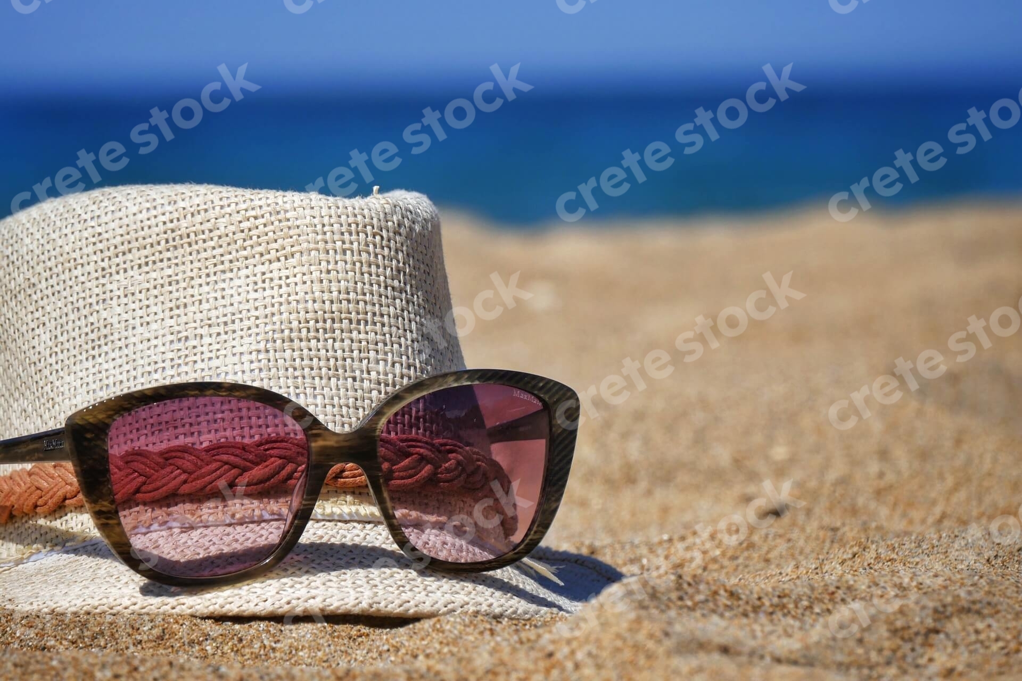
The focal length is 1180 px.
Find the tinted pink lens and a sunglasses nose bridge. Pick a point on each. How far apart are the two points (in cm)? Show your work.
Tinted pink lens: at (205, 483), depth ~ 32.4 cm
Sunglasses nose bridge: at (345, 448), depth ~ 32.4 cm
Offset across the image ~ 3.9 cm
Depth offset = 32.4 - 32.4 = 0.0 cm
Distance = sqrt(offset across the image**2 + depth offset**2) = sqrt(3.9**2 + 0.0**2) = 3.9 cm
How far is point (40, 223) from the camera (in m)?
0.37
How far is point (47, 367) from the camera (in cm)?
36.3
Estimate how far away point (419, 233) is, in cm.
37.4
